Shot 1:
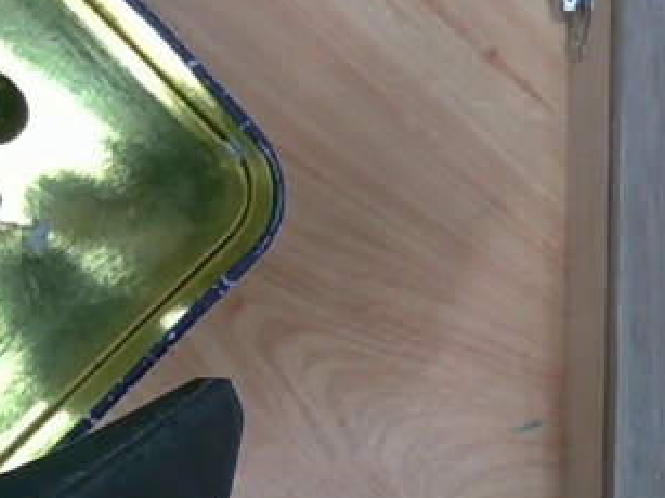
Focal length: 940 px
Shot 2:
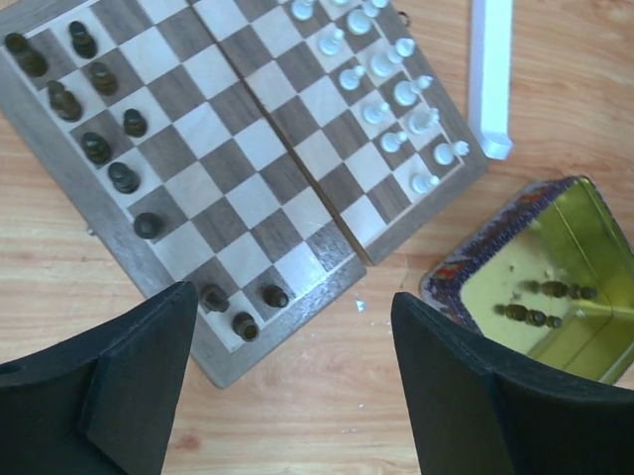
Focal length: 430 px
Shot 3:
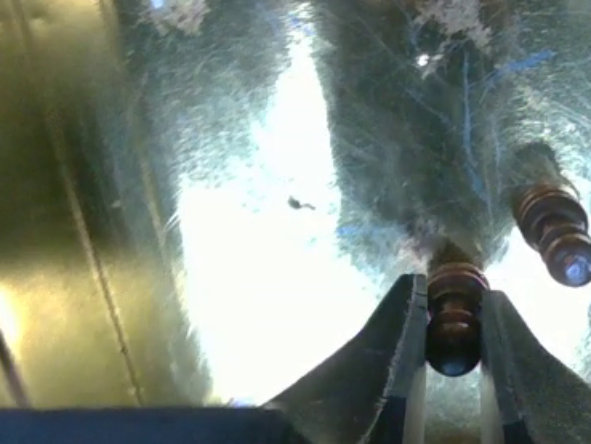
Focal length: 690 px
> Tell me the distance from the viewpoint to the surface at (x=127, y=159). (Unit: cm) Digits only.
16.2
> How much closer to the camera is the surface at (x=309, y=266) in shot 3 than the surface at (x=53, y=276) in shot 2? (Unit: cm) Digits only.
12.2
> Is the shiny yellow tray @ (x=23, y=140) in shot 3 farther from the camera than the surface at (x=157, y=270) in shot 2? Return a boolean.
False
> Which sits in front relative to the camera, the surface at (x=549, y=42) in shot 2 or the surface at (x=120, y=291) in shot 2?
surface at (x=120, y=291) in shot 2
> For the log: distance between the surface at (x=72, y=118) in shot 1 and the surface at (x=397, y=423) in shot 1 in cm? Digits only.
9.6
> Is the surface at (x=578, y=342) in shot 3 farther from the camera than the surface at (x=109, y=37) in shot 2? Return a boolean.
False
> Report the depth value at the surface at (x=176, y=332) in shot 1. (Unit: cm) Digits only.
15.7
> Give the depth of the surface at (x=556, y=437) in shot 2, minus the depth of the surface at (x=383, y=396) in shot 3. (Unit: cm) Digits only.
-2.6
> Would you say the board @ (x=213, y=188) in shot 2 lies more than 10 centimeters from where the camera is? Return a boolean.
True
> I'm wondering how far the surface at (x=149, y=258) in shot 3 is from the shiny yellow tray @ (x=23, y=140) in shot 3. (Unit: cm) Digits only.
3.9
